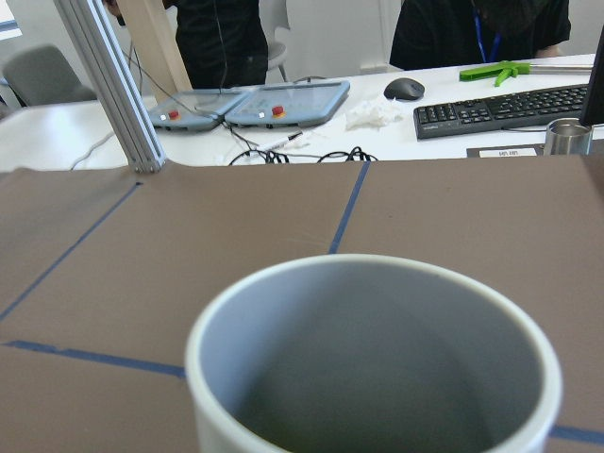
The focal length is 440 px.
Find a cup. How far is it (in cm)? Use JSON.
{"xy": [332, 353], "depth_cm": 13.0}
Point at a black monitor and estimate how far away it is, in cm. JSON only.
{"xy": [590, 106], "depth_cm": 55.5}
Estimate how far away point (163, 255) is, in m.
0.588
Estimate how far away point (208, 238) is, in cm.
59.8
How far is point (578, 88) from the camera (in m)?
0.917
